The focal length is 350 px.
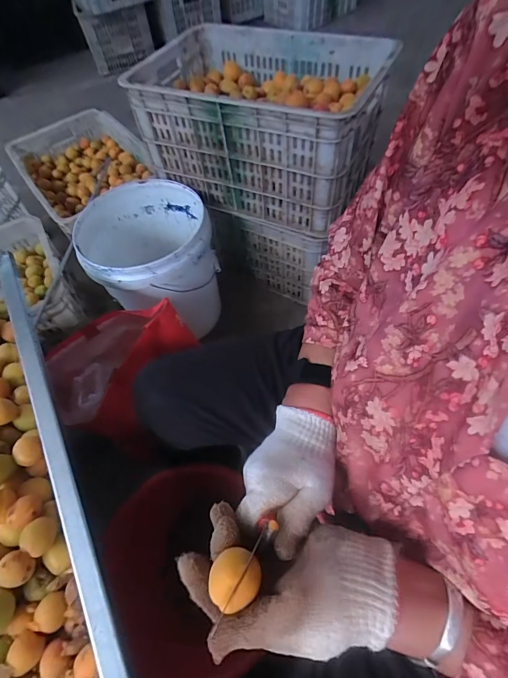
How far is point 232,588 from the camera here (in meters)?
0.239

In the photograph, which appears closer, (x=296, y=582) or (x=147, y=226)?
(x=296, y=582)

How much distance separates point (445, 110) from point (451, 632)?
32.2 cm

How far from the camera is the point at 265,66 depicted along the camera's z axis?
919 mm

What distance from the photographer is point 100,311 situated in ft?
3.763

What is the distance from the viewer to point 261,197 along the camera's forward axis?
2.724ft

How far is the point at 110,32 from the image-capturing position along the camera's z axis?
5.704 feet

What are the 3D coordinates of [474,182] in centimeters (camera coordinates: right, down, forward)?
(12.0, -8.5, 19.3)

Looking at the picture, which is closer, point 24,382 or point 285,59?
point 24,382

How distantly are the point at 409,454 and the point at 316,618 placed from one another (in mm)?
122

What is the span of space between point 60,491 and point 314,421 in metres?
0.318

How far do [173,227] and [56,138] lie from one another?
653 mm

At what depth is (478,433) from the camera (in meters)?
0.202

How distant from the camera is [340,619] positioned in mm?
225

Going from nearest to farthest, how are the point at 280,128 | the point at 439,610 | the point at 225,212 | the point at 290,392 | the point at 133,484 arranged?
1. the point at 439,610
2. the point at 290,392
3. the point at 280,128
4. the point at 225,212
5. the point at 133,484

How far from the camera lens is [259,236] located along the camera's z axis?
36.66 inches

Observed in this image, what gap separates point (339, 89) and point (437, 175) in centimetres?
72.3

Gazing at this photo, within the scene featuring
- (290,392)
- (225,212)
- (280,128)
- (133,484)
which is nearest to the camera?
(290,392)

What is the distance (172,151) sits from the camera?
0.833 m

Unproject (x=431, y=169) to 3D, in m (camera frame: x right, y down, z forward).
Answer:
(0.105, -0.100, 0.209)

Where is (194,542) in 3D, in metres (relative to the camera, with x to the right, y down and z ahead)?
(-0.103, 0.356, 0.620)

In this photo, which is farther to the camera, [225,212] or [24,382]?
[225,212]

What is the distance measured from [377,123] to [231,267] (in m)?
0.533
